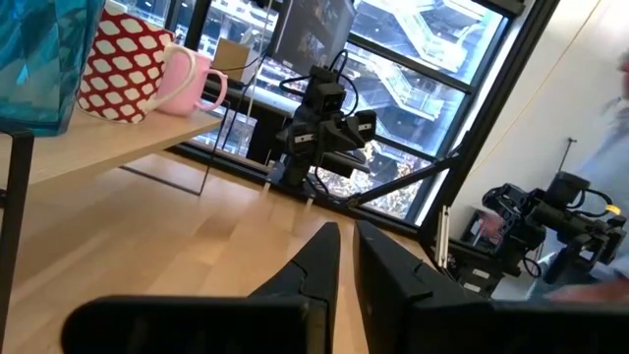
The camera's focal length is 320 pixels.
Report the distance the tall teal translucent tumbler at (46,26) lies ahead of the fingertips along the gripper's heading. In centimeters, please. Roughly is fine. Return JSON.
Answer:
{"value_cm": 14}
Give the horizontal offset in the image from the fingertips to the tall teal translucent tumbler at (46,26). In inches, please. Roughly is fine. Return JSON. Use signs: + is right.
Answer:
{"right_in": -8}
